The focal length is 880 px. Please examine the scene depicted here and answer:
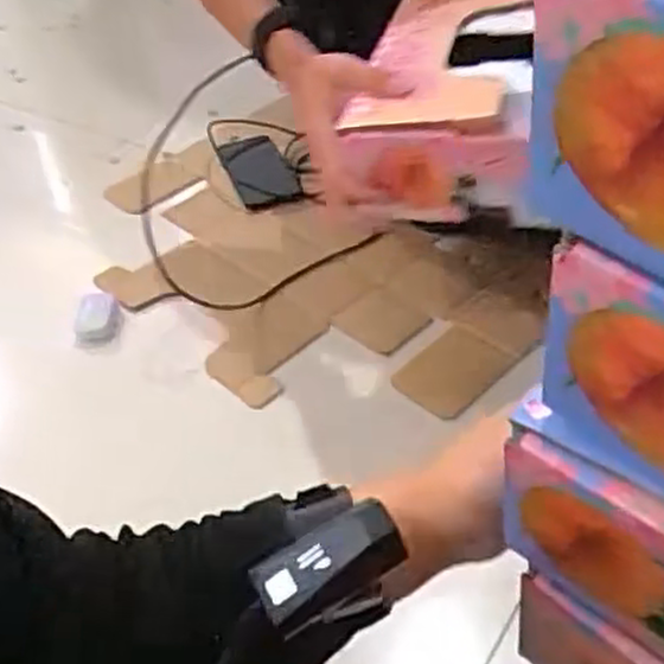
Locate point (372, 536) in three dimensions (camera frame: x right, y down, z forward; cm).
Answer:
(1.8, 9.0, 40.1)

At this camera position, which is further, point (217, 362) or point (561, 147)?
point (217, 362)

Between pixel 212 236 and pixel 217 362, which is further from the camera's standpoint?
pixel 212 236

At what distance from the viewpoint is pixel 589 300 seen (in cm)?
30.7

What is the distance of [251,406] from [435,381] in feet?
0.61

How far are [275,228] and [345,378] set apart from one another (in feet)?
0.85

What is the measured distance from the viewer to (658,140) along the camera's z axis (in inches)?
9.51

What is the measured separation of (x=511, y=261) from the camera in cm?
100.7

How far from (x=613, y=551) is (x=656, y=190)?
0.17 meters

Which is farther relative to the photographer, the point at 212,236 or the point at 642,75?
the point at 212,236

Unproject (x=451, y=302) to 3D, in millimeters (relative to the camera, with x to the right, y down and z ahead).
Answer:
(131, -32, 979)

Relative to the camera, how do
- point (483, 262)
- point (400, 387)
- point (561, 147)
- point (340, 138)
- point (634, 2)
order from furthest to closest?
point (483, 262), point (400, 387), point (340, 138), point (561, 147), point (634, 2)

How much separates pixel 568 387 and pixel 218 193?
879 mm

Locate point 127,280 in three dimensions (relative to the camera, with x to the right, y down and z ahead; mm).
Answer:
(-239, -60, 1024)

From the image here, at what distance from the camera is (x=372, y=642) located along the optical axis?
0.71 meters

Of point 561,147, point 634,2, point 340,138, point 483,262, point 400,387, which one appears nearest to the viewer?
point 634,2

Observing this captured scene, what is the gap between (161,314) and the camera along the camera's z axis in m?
0.99

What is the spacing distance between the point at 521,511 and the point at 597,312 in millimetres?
127

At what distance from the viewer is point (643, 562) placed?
1.169ft

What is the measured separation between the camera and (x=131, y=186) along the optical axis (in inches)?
44.61

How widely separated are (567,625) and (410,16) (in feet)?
1.82

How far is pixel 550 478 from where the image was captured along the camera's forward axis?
36.9cm

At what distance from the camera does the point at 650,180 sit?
250 millimetres
